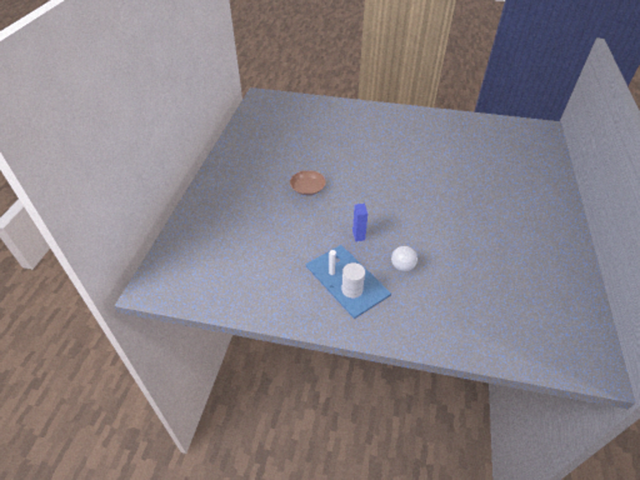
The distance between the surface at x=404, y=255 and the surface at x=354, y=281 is 13.9 centimetres.
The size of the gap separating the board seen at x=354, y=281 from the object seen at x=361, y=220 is 3.7 centimetres.
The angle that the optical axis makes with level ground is 47 degrees.
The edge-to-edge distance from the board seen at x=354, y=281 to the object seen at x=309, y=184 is 18.5 centimetres.
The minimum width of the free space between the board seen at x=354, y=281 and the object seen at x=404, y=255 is 5.0 centimetres.
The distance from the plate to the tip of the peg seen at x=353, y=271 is 6.2 centimetres.
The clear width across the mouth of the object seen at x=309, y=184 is 9.2 centimetres.
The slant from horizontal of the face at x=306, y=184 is 1 degree.
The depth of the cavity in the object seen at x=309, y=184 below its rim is 1.6 centimetres.
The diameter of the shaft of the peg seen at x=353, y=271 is 4.5 centimetres.
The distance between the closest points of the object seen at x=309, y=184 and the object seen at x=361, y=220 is 15.4 centimetres.
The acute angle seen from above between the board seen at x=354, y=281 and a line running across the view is 54 degrees.
